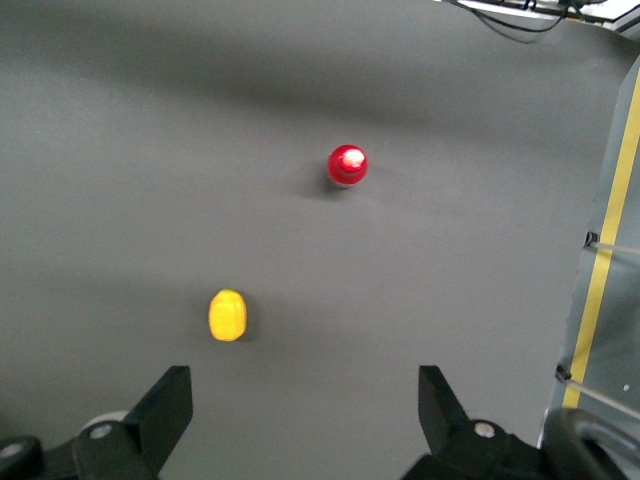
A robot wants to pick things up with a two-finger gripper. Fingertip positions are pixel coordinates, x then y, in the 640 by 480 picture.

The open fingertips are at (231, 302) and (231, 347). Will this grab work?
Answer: No

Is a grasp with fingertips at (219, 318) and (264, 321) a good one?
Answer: No

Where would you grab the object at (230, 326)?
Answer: [[207, 312], [253, 313]]

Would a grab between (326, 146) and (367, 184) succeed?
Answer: Yes

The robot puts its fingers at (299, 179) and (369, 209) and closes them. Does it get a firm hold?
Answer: No

